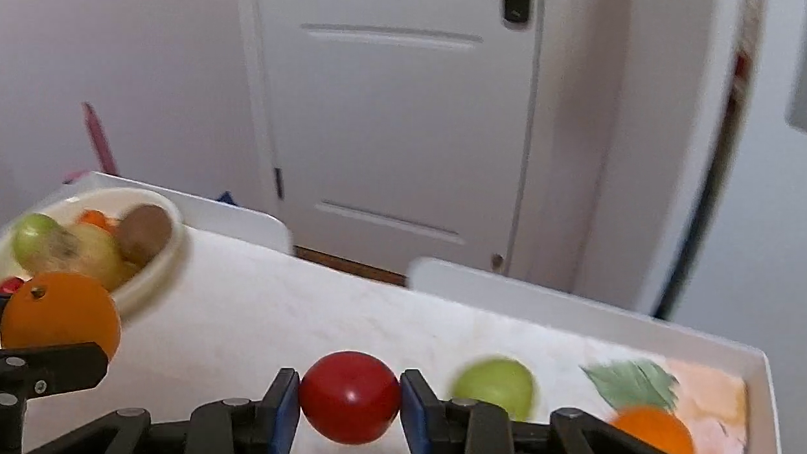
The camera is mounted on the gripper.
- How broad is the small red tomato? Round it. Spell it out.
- Three centimetres
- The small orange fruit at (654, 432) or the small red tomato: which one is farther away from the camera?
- The small orange fruit
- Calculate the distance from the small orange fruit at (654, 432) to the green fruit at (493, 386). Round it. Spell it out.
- Nine centimetres
